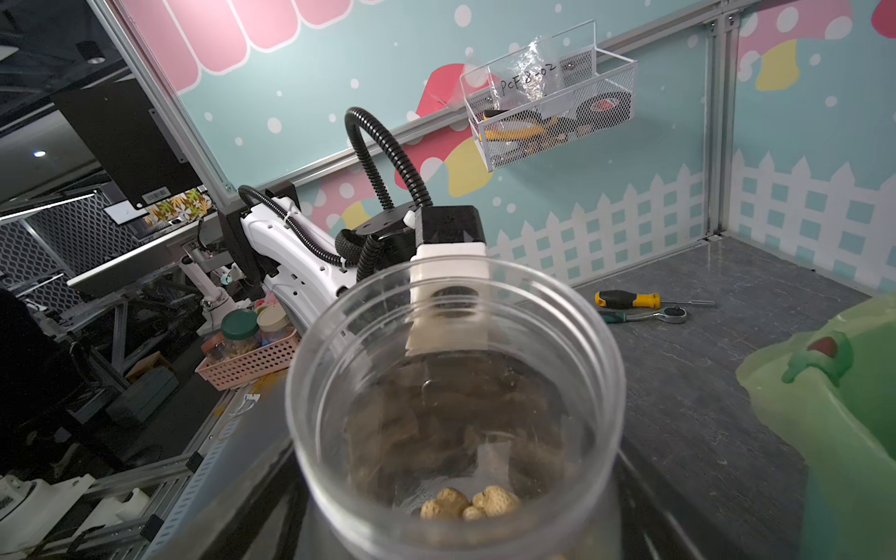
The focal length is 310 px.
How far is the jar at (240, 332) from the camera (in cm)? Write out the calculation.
True size ≈ 10.8 cm
Endpoints: (236, 310), (244, 353)
Apparent size = √((244 − 236)² + (353 − 310)²) = 44 px
Distance from the camera = focal length × true size / apparent size = 310 × 10.8 / 44 = 76.1 cm
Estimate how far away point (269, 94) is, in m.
0.603
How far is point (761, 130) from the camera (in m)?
0.588
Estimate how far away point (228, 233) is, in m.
0.391
